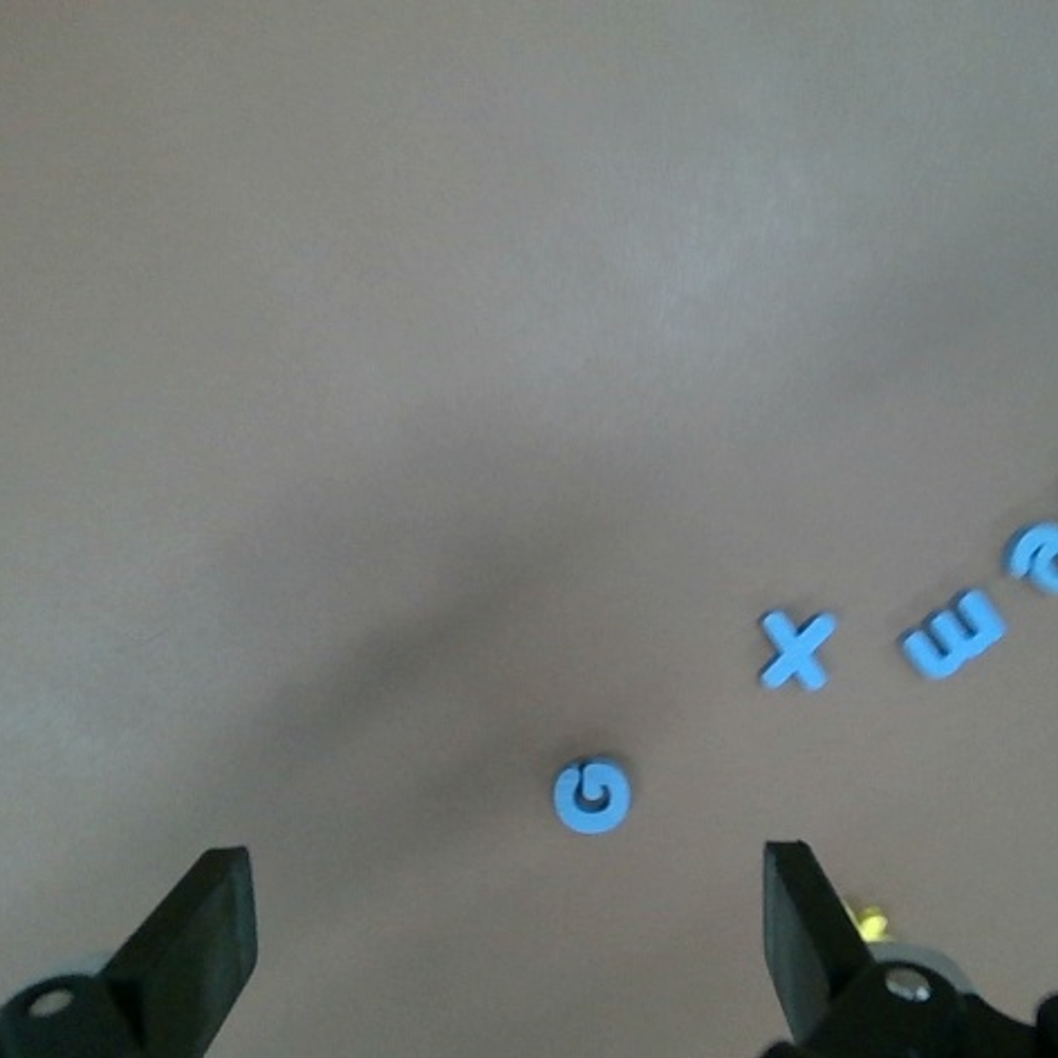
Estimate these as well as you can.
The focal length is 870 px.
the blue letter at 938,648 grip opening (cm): 2.3
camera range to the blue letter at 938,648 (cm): 36.3
